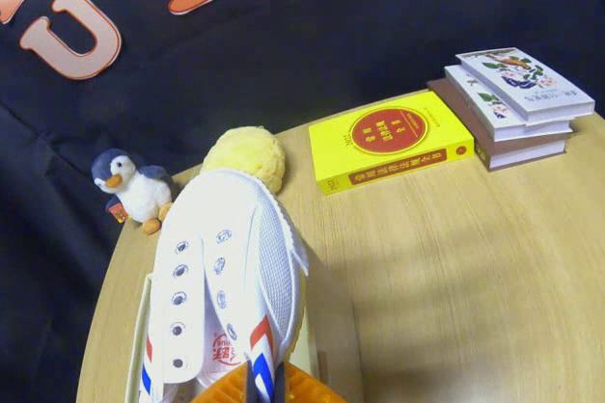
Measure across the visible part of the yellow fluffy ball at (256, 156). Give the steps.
Actual span ≈ 13.6 cm
Opposite edges: (214, 144), (287, 166)
Span in the image = √((287 - 214)² + (166 - 144)²) = 76 px
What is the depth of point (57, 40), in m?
0.544
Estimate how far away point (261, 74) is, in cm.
65.5
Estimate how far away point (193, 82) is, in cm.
68.8
